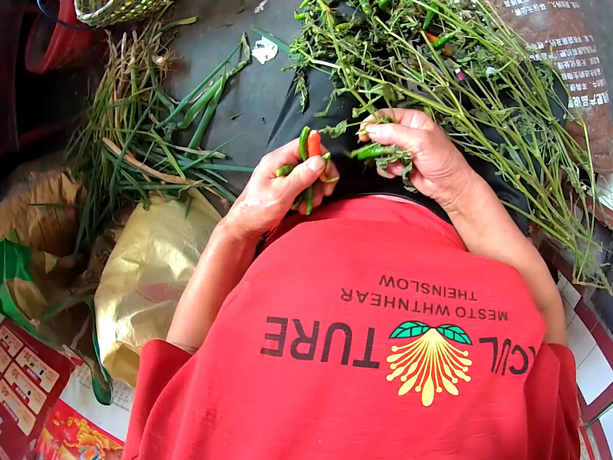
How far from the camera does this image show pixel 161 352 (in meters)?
0.222

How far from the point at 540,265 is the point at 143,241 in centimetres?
78.5

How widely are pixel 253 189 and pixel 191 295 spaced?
5.68 inches

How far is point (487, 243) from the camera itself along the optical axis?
0.234 meters

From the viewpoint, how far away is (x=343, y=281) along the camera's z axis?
17.2 centimetres

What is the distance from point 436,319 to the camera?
157 mm

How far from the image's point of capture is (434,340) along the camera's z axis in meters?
0.148

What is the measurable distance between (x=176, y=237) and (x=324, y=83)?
560 mm

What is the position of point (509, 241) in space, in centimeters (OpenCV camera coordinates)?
(20.6, 1.4, 21.9)

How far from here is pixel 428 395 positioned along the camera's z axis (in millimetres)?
125

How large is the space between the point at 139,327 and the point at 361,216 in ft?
1.327

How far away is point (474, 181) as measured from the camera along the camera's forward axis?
8.65 inches

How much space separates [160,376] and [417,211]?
0.296 m

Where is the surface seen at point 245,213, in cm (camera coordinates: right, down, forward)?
(-5.9, -1.6, 25.6)

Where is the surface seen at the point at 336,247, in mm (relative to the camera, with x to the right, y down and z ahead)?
(21, 12, 188)

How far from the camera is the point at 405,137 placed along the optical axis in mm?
217

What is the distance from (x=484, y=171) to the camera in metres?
0.265
